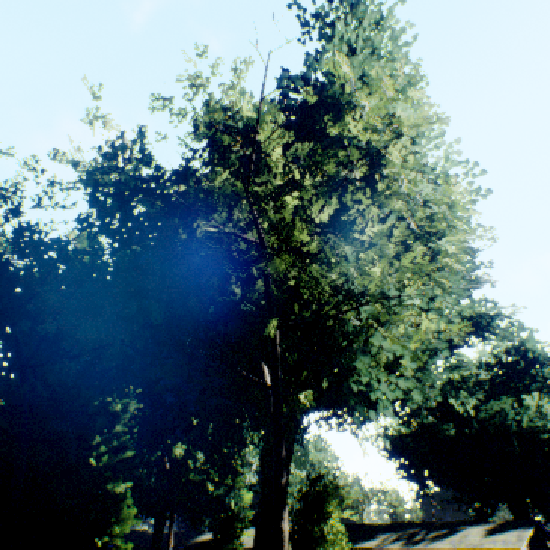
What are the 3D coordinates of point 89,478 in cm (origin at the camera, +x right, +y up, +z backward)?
(-1060, -1156, -2888)

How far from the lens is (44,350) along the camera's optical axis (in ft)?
79.5

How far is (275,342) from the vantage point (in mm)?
17620

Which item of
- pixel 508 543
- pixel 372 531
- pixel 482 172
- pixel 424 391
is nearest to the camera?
pixel 424 391

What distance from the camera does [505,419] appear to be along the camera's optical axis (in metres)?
53.6

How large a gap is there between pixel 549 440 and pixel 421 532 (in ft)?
56.2

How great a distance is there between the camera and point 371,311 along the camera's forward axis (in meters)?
20.5

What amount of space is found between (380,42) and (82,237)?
27446 millimetres

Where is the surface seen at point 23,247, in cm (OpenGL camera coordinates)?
(-1087, 125, -2122)

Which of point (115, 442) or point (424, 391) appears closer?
point (424, 391)

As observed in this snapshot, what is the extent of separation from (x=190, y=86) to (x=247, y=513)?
61.3m

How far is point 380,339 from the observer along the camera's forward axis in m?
21.9

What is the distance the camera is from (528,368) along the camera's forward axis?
2418 inches

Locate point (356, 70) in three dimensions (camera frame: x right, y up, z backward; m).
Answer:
(3.94, 9.95, -22.57)

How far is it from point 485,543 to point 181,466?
3550 cm

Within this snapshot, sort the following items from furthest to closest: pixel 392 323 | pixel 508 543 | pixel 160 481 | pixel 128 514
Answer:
pixel 160 481
pixel 128 514
pixel 508 543
pixel 392 323

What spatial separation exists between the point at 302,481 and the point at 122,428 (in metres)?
33.7

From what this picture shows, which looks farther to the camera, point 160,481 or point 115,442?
point 160,481

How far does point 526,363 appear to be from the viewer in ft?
202

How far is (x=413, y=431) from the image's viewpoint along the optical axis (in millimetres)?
56723

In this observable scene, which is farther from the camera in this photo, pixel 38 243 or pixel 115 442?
pixel 115 442

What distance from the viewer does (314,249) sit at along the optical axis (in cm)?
1785

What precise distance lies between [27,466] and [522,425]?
46.2 meters
